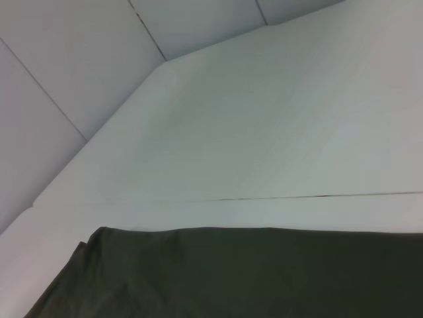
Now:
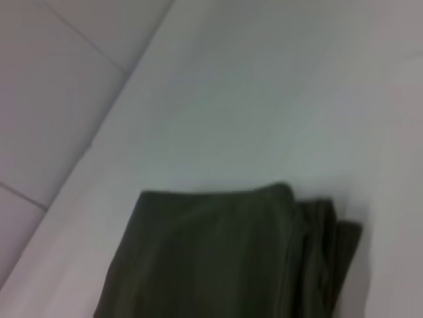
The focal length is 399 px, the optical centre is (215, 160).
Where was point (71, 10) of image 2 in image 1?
[44, 75]
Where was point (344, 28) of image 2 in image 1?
[280, 157]
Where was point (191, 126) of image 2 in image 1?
[135, 210]
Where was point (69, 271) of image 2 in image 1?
out of view
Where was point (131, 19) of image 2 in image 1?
[101, 92]
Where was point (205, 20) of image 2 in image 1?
[169, 110]
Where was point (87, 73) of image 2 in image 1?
[46, 133]
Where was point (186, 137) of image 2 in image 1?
[128, 220]
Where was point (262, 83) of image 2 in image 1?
[206, 186]
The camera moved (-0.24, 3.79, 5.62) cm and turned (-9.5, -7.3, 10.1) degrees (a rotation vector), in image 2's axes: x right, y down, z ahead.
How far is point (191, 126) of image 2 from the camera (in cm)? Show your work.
Same point in image 1: (135, 210)
Lens distortion: small
Without the rotation = (135, 210) rotated by (9.5, 7.3, -10.1) degrees = (191, 152)
Parallax in y = 152 - 126 = 26 px
Pixels from centre = 152 - 160 = -8 px
Depth = (focal length * move down - pixels from centre * move ahead) / parallax = (399 * 3.79 - (-8) * 5.62) / 26 = (1512.21 - (-44.96)) / 26 = 1557.17 / 26 = 59.9 cm
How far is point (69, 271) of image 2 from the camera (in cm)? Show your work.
Same point in image 1: out of view, so can't triangulate
Depth ~ 60.8 cm
